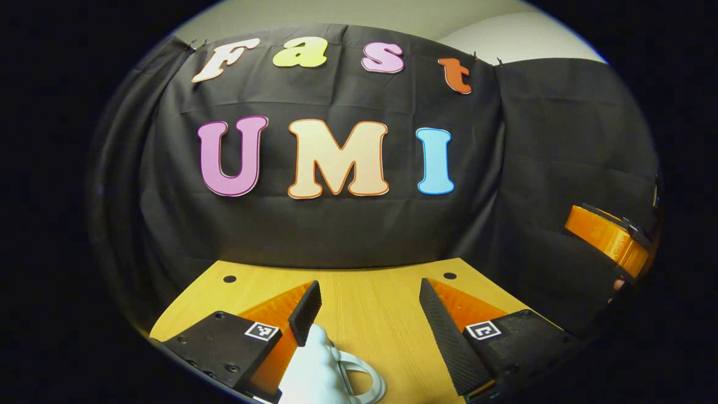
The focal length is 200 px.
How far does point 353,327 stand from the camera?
1.338 feet

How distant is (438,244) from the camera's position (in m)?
0.776

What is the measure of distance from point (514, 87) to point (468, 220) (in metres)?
0.829

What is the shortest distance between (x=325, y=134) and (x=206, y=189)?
0.513m

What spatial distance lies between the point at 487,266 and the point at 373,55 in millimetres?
1314

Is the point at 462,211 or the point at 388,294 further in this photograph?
the point at 462,211

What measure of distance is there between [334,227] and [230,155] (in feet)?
1.597

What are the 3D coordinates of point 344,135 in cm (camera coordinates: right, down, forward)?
(-5.2, -25.5, 63.1)

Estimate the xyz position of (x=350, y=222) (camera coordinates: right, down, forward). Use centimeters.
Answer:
(-3.1, 8.3, 68.4)

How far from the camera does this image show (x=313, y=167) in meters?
0.625

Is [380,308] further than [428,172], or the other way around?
[428,172]

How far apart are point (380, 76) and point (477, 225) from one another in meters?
0.857

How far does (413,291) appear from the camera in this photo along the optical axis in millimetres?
558

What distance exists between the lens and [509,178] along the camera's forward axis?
738 millimetres

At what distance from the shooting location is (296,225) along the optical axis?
0.659 meters

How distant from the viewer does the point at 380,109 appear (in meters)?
0.633

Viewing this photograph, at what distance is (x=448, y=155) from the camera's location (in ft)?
2.318

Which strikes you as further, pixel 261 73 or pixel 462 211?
pixel 462 211

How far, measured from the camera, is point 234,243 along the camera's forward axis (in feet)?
2.132

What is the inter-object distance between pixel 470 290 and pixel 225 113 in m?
1.133

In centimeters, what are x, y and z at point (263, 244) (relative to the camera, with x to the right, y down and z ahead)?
(-36.5, 18.3, 66.3)
